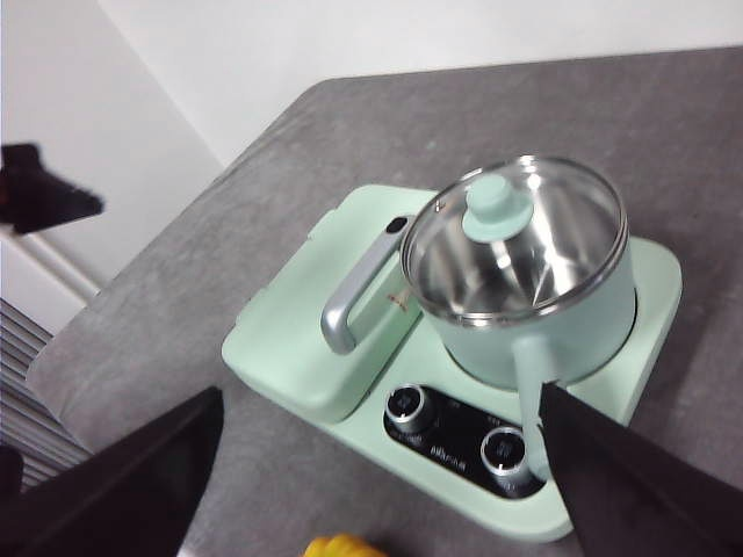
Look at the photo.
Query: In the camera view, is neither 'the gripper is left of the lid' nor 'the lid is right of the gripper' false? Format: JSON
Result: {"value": "yes"}
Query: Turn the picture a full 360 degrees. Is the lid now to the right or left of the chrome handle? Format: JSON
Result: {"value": "right"}
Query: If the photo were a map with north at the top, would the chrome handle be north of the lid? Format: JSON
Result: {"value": "no"}
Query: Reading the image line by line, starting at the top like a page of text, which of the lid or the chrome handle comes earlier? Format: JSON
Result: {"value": "the lid"}
